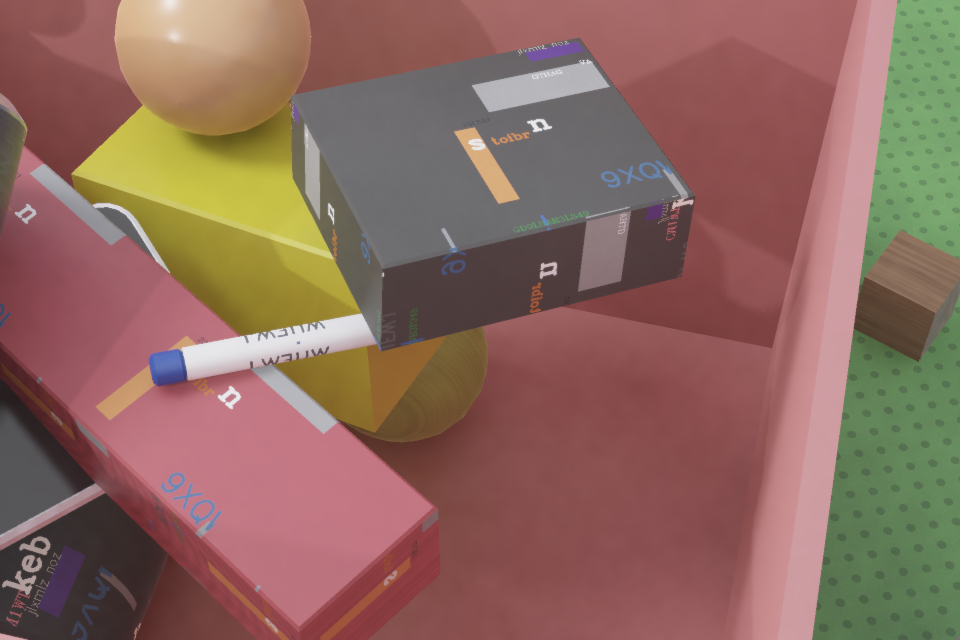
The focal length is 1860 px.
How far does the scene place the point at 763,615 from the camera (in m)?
0.413

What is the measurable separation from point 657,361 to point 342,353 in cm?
17.0

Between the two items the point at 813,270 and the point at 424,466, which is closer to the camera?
the point at 813,270

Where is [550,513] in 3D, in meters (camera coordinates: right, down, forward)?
(0.024, 0.066, 0.631)

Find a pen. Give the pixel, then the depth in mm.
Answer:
(259, 349), 471 mm

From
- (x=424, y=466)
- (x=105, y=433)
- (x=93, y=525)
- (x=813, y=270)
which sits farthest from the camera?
(x=424, y=466)

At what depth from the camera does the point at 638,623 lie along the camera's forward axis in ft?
1.983

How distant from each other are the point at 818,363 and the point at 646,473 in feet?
0.817

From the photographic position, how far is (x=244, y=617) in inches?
18.38

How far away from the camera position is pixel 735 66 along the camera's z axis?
1.910 feet

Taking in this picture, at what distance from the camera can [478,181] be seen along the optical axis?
473 mm

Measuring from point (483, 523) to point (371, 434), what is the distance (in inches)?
1.90

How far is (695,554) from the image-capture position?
0.622 metres

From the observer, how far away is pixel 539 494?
0.635 metres

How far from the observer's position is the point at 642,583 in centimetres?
61.4

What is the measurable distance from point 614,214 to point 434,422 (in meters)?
0.170

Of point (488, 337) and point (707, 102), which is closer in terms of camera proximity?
point (707, 102)

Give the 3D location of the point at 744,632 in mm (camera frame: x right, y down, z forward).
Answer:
(68, 81, 479)
